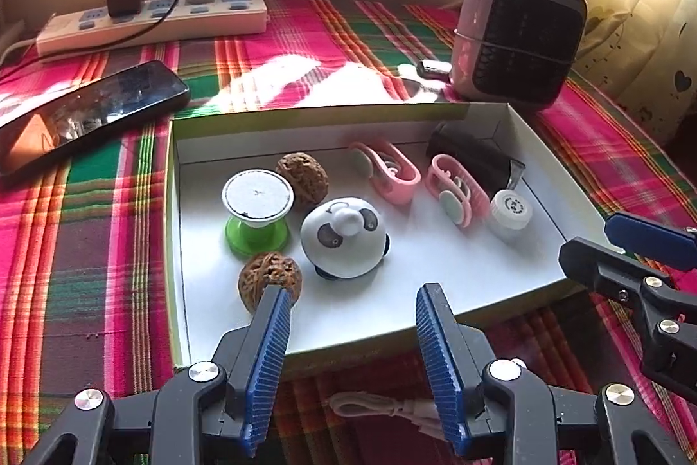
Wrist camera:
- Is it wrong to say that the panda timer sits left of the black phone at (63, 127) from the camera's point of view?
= yes
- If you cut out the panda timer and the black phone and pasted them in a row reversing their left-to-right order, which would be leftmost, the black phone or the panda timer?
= the panda timer
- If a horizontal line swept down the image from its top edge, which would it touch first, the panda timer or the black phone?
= the black phone
